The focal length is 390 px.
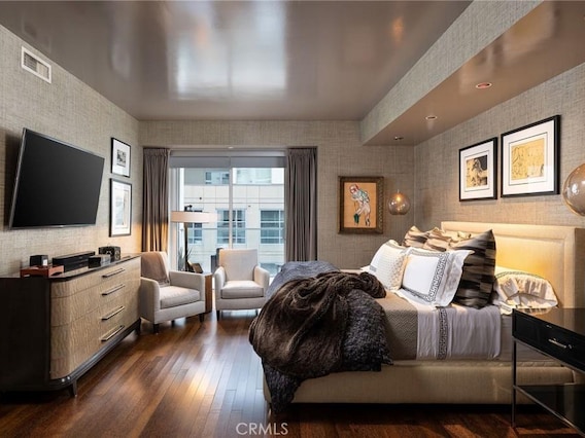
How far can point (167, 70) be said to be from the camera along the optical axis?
3716 millimetres

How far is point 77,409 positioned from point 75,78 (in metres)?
3.12

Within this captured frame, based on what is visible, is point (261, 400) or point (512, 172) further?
point (512, 172)

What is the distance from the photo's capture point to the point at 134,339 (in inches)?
164

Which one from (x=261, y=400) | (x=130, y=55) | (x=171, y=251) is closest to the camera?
(x=261, y=400)

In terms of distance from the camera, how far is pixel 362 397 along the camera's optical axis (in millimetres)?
2677

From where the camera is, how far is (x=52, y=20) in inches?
109

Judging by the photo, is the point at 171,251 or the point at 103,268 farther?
the point at 171,251

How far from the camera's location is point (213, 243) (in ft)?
20.5

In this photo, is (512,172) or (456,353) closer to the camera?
(456,353)

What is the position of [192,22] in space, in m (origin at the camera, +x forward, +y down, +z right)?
(2.81, -1.45, -0.74)

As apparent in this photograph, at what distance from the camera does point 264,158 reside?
6110 millimetres

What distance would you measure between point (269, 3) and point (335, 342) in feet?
7.59

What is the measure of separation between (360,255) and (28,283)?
4.22m

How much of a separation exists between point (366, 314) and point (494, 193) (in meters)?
2.00

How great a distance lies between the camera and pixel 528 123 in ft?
10.7

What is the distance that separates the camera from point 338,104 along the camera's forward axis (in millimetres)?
4869

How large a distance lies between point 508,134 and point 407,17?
1.51 meters

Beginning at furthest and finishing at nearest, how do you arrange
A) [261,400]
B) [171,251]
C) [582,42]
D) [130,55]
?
1. [171,251]
2. [130,55]
3. [261,400]
4. [582,42]

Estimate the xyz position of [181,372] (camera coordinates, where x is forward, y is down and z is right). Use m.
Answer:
(3.28, 1.32, -0.95)

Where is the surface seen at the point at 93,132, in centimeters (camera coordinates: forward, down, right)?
(428, -98, -225)

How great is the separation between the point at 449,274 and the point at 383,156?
10.4ft

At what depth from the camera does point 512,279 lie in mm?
2870
